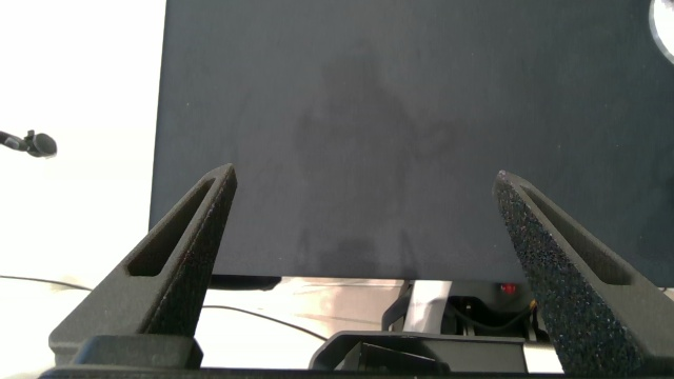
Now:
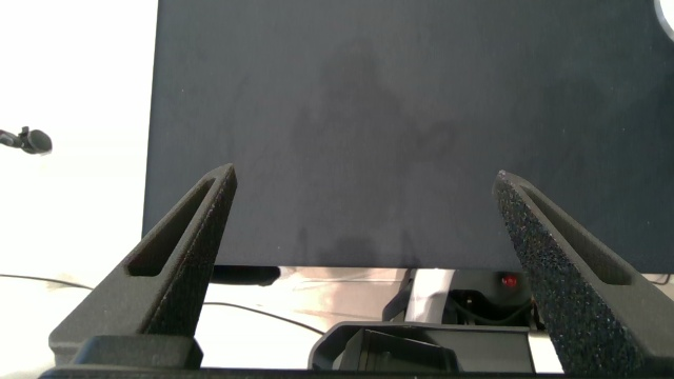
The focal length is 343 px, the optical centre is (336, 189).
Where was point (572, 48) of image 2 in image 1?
[568, 65]
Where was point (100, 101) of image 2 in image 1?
[107, 111]
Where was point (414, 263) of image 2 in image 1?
[412, 275]
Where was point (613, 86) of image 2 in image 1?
[608, 103]
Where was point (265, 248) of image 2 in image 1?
[267, 259]
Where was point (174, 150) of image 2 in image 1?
[179, 160]
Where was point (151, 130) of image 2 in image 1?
[157, 141]
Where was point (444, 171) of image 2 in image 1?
[443, 184]
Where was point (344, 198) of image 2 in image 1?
[345, 209]
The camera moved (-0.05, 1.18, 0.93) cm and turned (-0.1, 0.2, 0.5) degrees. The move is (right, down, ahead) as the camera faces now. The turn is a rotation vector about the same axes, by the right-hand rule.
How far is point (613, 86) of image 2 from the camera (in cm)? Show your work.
Match in image 1: (608, 103)
Lens distortion: small
Corrected for the turn = (608, 103) rotated by (0.1, -0.2, -0.5) degrees = (605, 100)
Disparity in y = 100 - 86 = 14 px
Pixels from centre = 100 - 189 = -89 px
Depth = (focal length × move down - pixels from centre × move ahead) / disparity = (343 × 1.18 - (-89) × 0.93) / 14 = (404.74 - (-82.77)) / 14 = 487.51 / 14 = 34.8 cm
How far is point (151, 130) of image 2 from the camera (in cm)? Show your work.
Match in image 1: (157, 141)
Lens distortion: small
Corrected for the turn = (157, 141) rotated by (0.1, -0.2, -0.5) degrees = (155, 142)
Disparity in y = 142 - 130 = 12 px
Pixels from centre = 142 - 189 = -47 px
Depth = (focal length × move down - pixels from centre × move ahead) / disparity = (343 × 1.18 - (-47) × 0.93) / 12 = (404.74 - (-43.71)) / 12 = 448.45 / 12 = 37.4 cm
